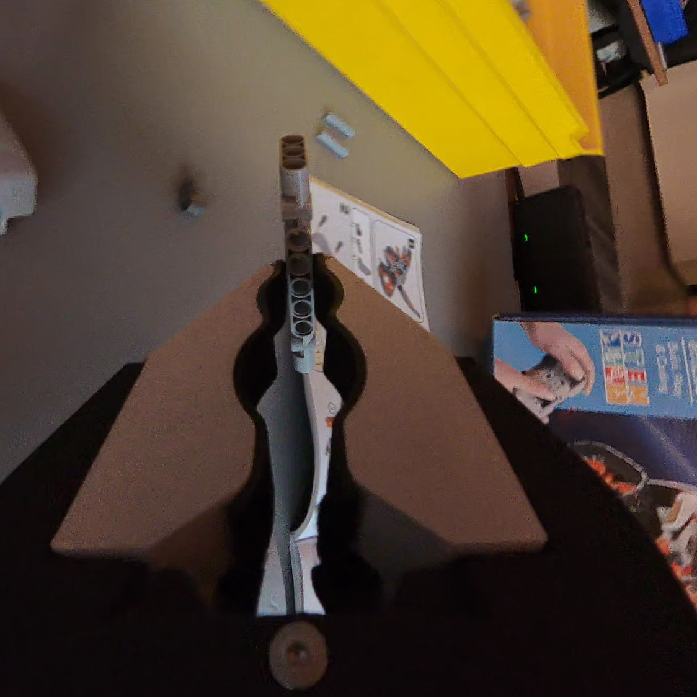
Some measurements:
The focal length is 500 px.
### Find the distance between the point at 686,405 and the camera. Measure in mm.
327

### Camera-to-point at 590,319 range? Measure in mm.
350

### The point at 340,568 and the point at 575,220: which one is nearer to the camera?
point at 340,568

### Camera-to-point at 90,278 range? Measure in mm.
165

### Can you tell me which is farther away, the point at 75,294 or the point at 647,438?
point at 647,438

